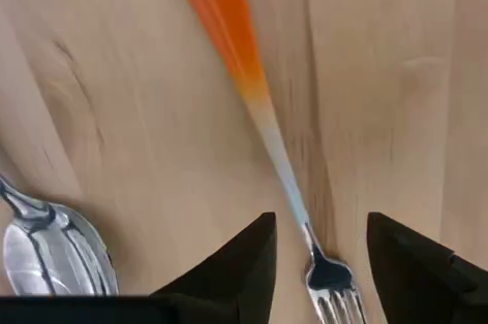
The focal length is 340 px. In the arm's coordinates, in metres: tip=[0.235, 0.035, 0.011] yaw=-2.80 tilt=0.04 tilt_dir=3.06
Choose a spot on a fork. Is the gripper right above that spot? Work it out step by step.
Fork: pixel (275, 156)
Where the gripper would land: (320, 200)
Gap right in the image ≈ -0.017 m
Gap up in the image ≈ 0.019 m
Image right, in the arm's axes = (cos(yaw), sin(yaw)) = (cos(-2.80), sin(-2.80)) = (-0.942, -0.335)
Image up, in the arm's axes = (-sin(yaw), cos(yaw)) = (0.335, -0.942)
Move = gap right × image right + gap up × image up = -0.017 × (-0.942, -0.335) + 0.019 × (0.335, -0.942) = (0.022, -0.012) m
Goal = tip + move = (0.235, 0.035) + (0.022, -0.012) = (0.257, 0.023) m
Length of the move = √(0.022² + (-0.012)²) = 0.025 m
Lined up (within 0.02 m)? 0.025 ≥ 0.02, so no
